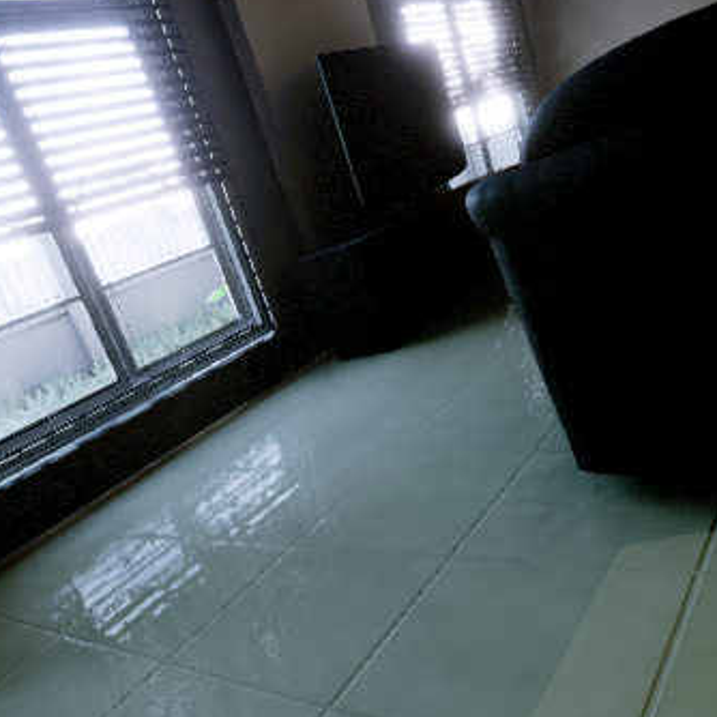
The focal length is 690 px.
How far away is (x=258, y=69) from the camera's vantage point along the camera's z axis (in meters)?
4.02

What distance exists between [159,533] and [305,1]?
349cm

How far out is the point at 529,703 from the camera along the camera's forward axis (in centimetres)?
107

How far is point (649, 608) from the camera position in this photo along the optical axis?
3.97ft

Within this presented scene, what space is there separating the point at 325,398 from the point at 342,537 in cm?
149

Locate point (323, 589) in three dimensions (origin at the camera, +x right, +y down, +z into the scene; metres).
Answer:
(-0.09, 0.56, 1.59)

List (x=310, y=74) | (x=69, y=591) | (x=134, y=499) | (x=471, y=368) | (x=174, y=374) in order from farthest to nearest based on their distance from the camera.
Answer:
(x=310, y=74), (x=174, y=374), (x=471, y=368), (x=134, y=499), (x=69, y=591)

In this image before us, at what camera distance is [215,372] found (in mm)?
3558

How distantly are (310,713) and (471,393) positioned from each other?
1.62 metres

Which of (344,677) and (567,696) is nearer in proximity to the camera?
(567,696)

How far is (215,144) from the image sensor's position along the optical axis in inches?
150

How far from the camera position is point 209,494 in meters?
2.49

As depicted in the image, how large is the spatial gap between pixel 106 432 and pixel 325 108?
253cm

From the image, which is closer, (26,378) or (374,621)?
(374,621)

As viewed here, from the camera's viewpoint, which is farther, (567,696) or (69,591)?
(69,591)

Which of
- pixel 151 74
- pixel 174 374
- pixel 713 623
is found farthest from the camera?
pixel 151 74

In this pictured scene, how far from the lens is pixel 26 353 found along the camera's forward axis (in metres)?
9.10

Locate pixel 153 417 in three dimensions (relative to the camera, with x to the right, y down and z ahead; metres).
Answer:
(-0.99, 0.30, 3.20)

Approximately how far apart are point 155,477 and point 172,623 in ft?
4.51

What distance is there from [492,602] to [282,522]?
851 millimetres

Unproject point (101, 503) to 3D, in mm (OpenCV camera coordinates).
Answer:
(-1122, 641, 2832)

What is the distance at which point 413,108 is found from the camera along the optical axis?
459 centimetres

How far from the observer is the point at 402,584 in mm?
1509
